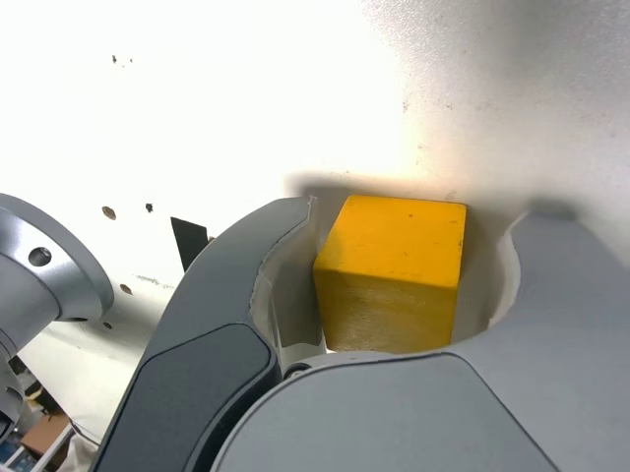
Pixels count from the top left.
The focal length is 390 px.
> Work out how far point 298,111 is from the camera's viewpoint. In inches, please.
5.0 inches
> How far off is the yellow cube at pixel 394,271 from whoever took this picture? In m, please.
0.105 metres
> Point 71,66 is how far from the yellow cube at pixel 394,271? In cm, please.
14.7 centimetres
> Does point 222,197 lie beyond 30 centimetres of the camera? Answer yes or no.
no
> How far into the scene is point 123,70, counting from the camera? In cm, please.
14.2 centimetres
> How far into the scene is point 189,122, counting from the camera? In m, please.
0.146 metres
